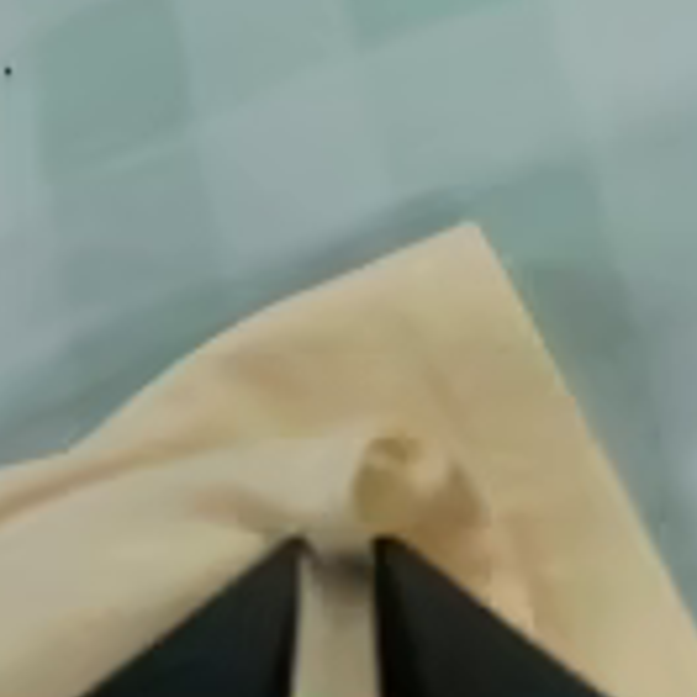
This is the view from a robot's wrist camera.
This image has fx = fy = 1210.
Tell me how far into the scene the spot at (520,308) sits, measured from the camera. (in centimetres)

24.0 centimeters

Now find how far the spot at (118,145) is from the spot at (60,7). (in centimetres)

4.5 centimeters

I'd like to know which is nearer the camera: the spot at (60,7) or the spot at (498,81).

the spot at (498,81)

